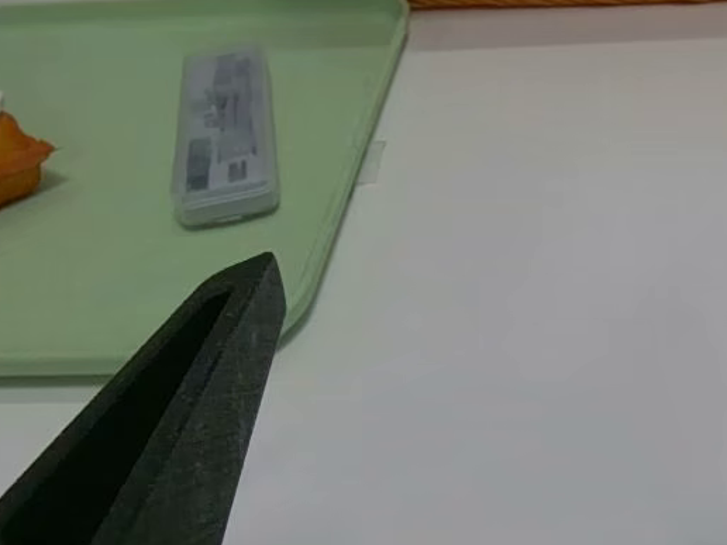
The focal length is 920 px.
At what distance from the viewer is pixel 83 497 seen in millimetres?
88

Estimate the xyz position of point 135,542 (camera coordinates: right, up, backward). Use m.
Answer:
(-0.019, -0.023, -0.081)

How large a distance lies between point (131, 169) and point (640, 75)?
21.1 cm

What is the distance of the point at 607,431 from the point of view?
23.4 centimetres

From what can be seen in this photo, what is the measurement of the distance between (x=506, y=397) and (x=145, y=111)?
0.774ft

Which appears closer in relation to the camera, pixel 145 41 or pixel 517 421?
pixel 517 421

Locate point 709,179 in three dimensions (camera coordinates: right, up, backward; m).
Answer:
(0.123, 0.034, -0.313)

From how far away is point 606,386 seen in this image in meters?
0.246

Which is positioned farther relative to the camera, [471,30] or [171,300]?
[471,30]

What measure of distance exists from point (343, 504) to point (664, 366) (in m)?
0.096

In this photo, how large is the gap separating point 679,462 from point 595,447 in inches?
0.88

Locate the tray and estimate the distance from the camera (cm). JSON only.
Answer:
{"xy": [62, 303], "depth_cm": 32.1}

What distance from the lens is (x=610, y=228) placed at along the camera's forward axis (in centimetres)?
30.1

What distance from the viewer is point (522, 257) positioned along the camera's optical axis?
298mm

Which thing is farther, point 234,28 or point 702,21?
point 234,28

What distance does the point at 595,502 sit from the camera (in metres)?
0.217

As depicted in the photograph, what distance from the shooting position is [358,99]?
15.61 inches

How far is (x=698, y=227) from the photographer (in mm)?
292
